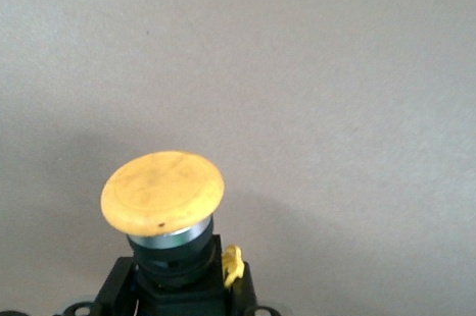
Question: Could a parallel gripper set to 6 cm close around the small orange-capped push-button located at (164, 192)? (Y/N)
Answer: Y

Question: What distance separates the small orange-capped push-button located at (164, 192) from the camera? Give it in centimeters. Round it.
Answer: 12

